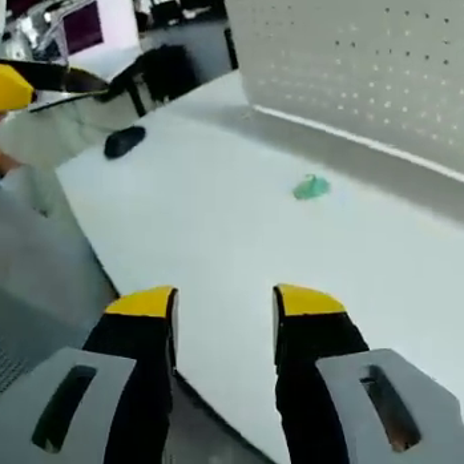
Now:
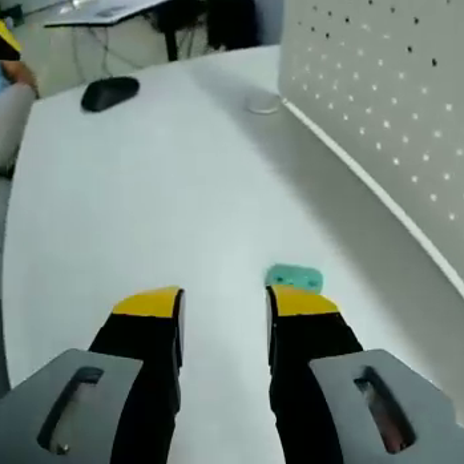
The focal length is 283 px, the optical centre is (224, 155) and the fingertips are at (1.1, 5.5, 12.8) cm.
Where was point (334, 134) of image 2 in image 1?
[312, 116]
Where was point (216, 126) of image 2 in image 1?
[219, 137]
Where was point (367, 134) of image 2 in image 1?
[344, 107]
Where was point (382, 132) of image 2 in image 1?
[351, 101]
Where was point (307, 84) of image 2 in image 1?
[273, 89]
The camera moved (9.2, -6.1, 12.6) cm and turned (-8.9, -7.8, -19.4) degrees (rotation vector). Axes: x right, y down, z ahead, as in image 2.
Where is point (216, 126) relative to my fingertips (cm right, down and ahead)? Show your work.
In image 1: (219, 137)
Lens distortion: small
With the camera's turn undone = (219, 137) rotated by (8.9, 7.8, 19.4) degrees = (271, 98)
Disparity in x = 271 - 216 = 55 px
Pixels from centre = 271 - 224 = 47 px
Depth = (focal length * move right - pixels from centre * move ahead) / disparity = (283 * 9.2 - 47 * 12.6) / 55 = (2603.6 - 592.2) / 55 = 2011.4 / 55 = 36.6 cm
Right of the camera = (x - centre x) * depth / focal length = (216 - 224) * 36.6 / 283 = -1.0 cm
Down from the camera = (y - centre y) * depth / focal length = (126 - 155) * 36.6 / 283 = -3.8 cm
From the fingertips = (right, down, depth) - fingertips = (-1.0, -3.8, 36.6) - (1.1, 5.5, 12.8) = (-2.1, -9.3, 23.8) cm
Is that point where the fingertips would close? no
